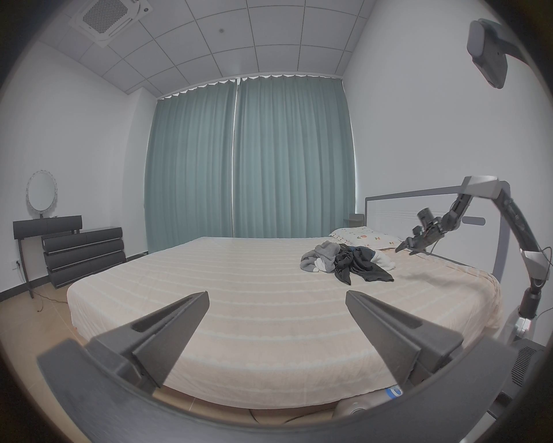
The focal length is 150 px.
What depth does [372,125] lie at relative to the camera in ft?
4.275

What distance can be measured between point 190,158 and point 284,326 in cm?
237.0

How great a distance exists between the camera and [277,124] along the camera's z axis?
1.860m

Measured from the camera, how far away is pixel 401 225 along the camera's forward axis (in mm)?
1006

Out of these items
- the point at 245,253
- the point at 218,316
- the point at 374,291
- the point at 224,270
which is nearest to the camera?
the point at 218,316

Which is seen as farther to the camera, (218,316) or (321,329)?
(218,316)

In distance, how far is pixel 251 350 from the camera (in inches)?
10.79

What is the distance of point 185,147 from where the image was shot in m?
1.925

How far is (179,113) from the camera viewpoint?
1.881m

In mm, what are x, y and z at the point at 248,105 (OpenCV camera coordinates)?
(-388, -1697, 1844)

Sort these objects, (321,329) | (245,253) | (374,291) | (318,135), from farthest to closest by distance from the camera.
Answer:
(318,135)
(245,253)
(374,291)
(321,329)

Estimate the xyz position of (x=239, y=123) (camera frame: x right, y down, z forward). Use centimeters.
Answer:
(-50.8, -139.1, 187.1)

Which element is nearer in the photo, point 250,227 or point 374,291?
point 374,291

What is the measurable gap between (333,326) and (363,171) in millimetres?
1851

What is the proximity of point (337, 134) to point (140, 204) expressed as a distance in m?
3.269

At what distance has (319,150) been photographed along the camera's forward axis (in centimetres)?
187.2

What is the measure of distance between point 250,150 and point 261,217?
0.918 m

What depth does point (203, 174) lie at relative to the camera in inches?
76.70

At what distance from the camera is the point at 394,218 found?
1.087 m

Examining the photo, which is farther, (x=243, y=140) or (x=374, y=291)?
(x=243, y=140)

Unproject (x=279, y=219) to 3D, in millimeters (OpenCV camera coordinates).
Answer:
(55, -19, 1963)

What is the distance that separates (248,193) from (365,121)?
1.746m

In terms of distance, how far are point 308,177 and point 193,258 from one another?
5.347ft
